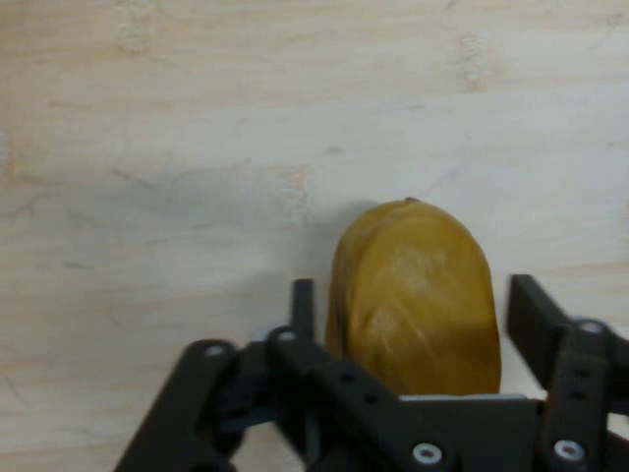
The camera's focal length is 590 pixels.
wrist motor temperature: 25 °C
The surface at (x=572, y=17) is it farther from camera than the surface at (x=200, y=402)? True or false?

True

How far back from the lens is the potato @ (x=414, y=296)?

The potato @ (x=414, y=296) appears at a camera distance of 18.0 cm.

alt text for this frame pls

A black robotic gripper positioned around a rounded yellow-brown object on a light wood surface.

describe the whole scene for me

A shiny, yellow-brown rounded object, possibly a potato or a piece of fruit, sits on a pale wood-grain surface. Black gripper fingers with visible screws come in from the bottom of the frame, one on each side of it. The rest of the surface in view is clear.

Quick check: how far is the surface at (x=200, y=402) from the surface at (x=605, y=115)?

In the real scene, the surface at (x=200, y=402) and the surface at (x=605, y=115) are separated by 21.0 cm, point to point.

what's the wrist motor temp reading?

The wrist motor temperature reads 25 °C.

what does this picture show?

It shows a smooth yellow-brown object on a light wooden surface, between the fingers of a black gripper.

